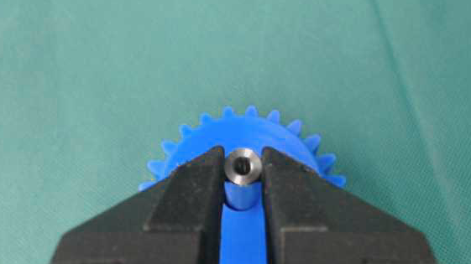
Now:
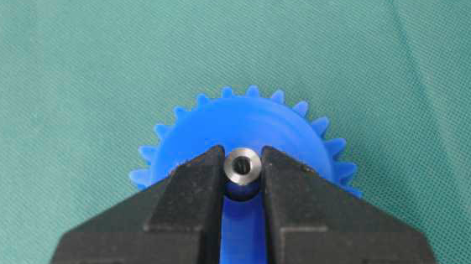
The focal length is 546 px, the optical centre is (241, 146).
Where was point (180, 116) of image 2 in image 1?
[185, 133]
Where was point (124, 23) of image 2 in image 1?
[137, 49]
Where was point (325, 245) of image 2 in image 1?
on the gripper
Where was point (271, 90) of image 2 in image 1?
[268, 110]
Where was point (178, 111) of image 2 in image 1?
[183, 128]
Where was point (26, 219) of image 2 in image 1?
[45, 228]
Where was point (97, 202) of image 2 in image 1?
hidden
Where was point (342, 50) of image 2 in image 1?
[337, 74]
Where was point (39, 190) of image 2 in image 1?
[57, 202]
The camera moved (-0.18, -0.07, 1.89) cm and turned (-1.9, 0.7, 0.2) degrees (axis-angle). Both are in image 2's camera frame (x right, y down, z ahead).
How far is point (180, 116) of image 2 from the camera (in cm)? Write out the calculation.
In image 1: (185, 133)
Lens distortion: small
With the camera's turn undone = (185, 133) rotated by (1.9, -0.7, -0.2) degrees = (178, 115)
Disparity in x = 178 - 180 = -2 px, too small to triangulate
Depth ≈ 18.9 cm
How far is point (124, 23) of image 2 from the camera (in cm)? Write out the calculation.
In image 1: (137, 49)
Lens distortion: small
With the camera's turn undone = (137, 49) rotated by (1.9, -0.7, -0.2) degrees = (129, 30)
Disparity in y = 30 - 23 = 7 px, too small to triangulate
Depth ≈ 24.1 cm
